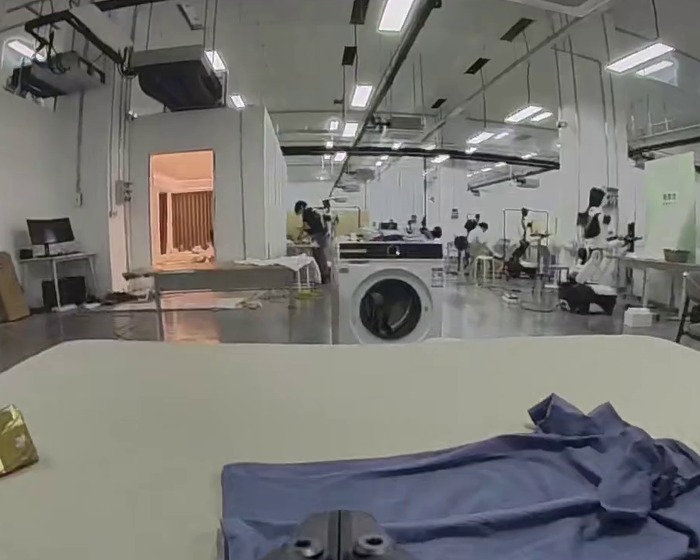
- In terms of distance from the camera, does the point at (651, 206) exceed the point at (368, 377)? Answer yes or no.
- Yes.
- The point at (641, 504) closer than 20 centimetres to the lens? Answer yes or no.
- No.
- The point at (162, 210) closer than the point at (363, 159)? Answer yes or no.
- Yes.
